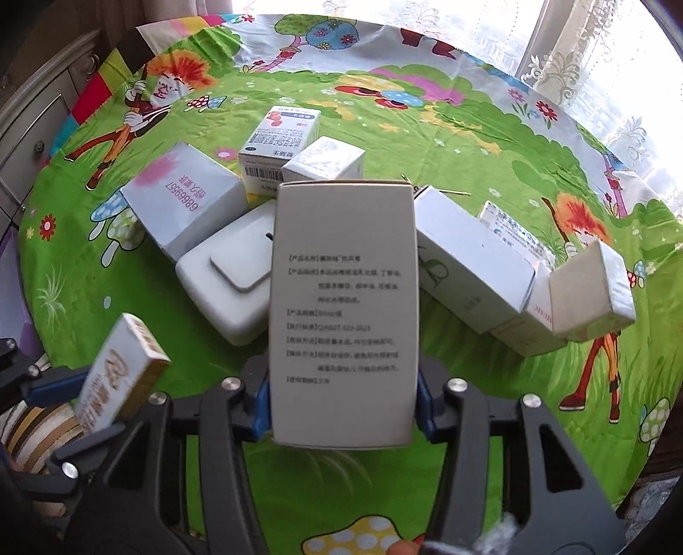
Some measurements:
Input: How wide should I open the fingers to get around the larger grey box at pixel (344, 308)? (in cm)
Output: Around 4.8 centimetres across.
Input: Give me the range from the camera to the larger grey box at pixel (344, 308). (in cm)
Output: Roughly 8.1 centimetres.
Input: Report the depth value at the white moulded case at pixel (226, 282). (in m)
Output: Close to 0.125 metres.
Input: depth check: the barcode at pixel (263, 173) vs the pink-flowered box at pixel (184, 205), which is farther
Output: The barcode is further away.
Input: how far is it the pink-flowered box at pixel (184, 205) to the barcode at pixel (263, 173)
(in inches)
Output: My estimate is 2.2 inches.
